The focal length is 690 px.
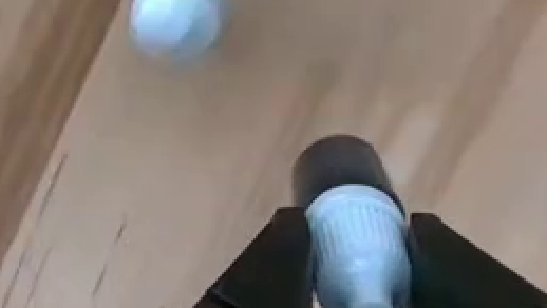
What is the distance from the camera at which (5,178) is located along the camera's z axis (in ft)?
0.574

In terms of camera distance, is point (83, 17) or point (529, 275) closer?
point (83, 17)

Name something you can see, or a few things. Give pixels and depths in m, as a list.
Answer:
- small white-capped bottle (357, 256): 0.095 m

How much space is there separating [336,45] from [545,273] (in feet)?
0.311

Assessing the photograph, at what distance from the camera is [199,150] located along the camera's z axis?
17.8cm

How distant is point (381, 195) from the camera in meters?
0.106

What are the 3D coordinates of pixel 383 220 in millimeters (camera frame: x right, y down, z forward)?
(16, 10, 100)

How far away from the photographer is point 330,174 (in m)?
0.118

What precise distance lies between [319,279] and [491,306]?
0.030 metres

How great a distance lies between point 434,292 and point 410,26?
0.107m

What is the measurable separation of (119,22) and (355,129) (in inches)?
2.61

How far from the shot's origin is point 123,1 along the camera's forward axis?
166 millimetres

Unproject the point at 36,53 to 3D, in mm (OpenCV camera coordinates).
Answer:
(-57, -24, 167)

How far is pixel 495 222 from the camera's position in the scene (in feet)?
0.638

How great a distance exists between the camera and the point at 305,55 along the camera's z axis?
175 millimetres

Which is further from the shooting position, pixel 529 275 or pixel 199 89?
pixel 529 275

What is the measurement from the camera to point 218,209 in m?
0.184
